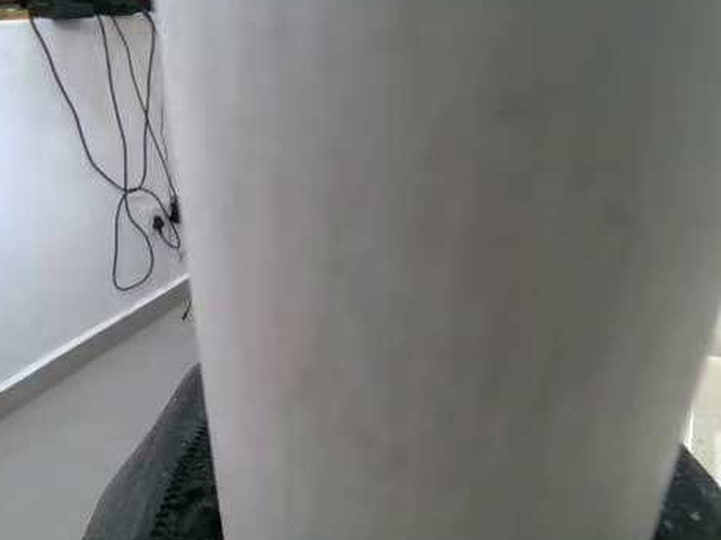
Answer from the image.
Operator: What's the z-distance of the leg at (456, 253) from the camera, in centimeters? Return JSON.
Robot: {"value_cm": 4.7}
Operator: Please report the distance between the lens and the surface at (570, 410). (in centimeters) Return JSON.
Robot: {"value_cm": 5.3}
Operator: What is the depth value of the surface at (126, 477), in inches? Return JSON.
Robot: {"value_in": 2.6}
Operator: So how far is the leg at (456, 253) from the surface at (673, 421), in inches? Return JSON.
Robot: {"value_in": 1.1}
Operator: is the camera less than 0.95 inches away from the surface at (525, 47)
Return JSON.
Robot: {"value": false}
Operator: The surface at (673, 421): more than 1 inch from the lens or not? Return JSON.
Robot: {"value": true}
